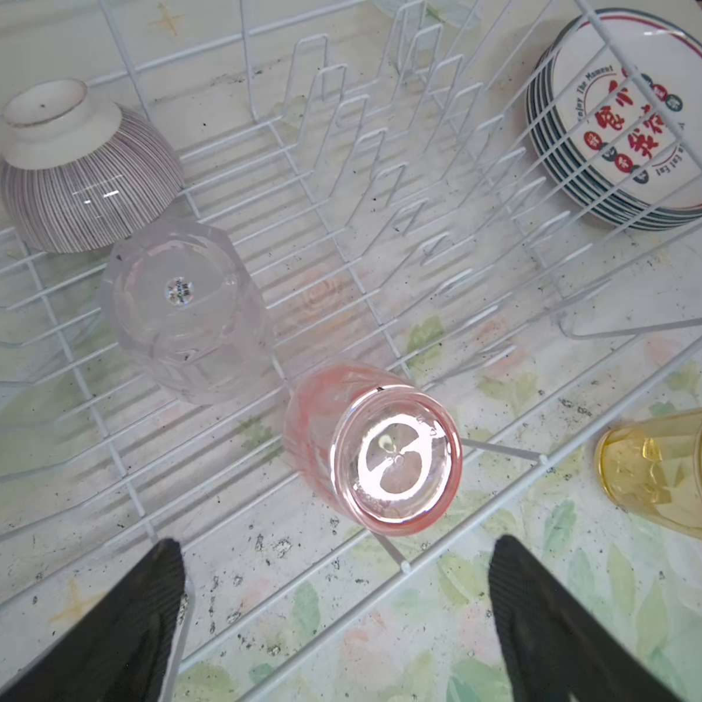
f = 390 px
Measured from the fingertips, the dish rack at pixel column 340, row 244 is twenty-six centimetres away.
